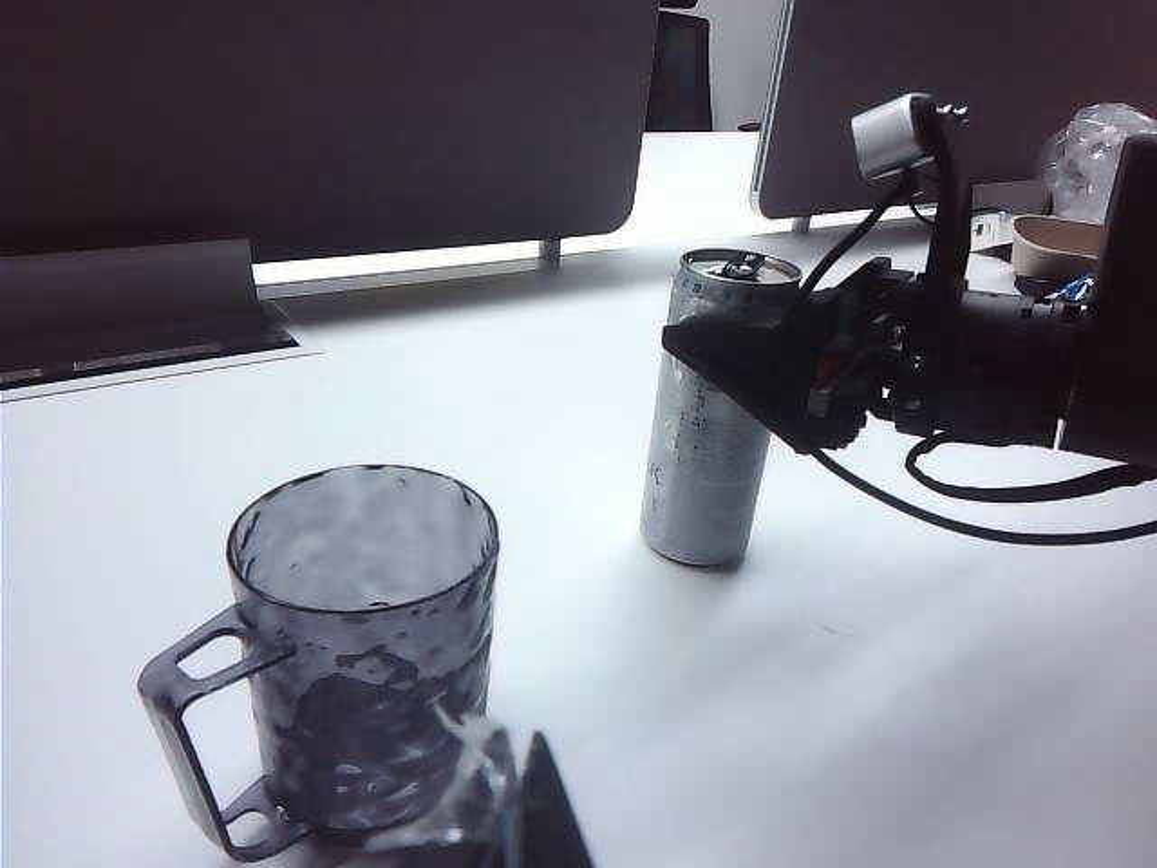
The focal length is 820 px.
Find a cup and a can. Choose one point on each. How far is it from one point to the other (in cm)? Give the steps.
Cup: pixel (358, 565), depth: about 28.4 cm
Can: pixel (709, 447), depth: about 37.1 cm
Gap in the image plane: about 13.9 cm
Depth gap = 37.1 - 28.4 = 8.7 cm
Straight-line distance = sqrt(gap in the image plane^2 + depth gap^2) = sqrt(13.9^2 + 8.7^2) = 16.4 cm
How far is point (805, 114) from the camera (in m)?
0.974
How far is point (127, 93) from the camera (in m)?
0.561
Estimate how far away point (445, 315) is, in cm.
68.3
